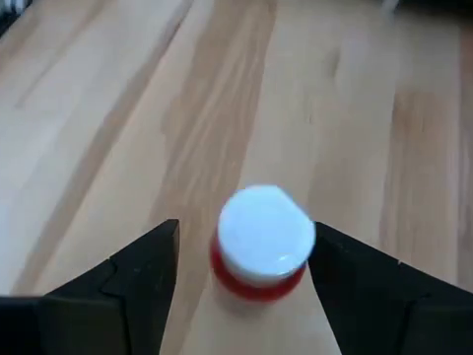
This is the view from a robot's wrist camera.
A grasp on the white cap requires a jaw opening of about 2.7 centimetres.
